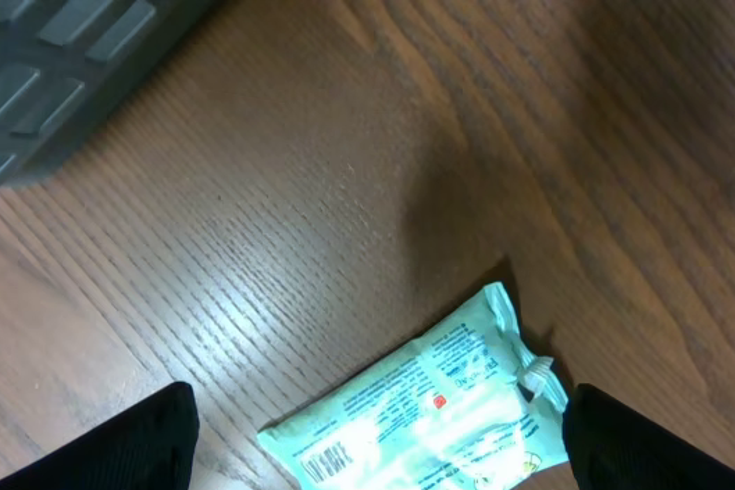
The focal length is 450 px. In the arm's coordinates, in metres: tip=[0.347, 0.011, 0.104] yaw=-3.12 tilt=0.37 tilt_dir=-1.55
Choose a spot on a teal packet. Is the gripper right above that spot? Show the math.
Teal packet: at (427, 431)
Spot straight below the gripper: (375, 302)
Error right in the image ≈ 0.023 m
Error up in the image ≈ -0.053 m
Image right, in the arm's axes = (cos(yaw), sin(yaw)) = (cos(-3.12), sin(-3.12)) = (-1.000, -0.022)
Image up, in the arm's axes = (-sin(yaw), cos(yaw)) = (0.022, -1.000)
Move = error right * image right + error up * image up = 0.023 * (-1.000, -0.022) + (-0.053) * (0.022, -1.000) = (-0.024, 0.052) m
Goal = tip + move = (0.347, 0.011) + (-0.024, 0.052) = (0.323, 0.063) m
Length of the move = sqrt((-0.024)^2 + 0.052^2) = 0.057 m
Lined up (within 0.02 m)? 0.057 >= 0.02, so no
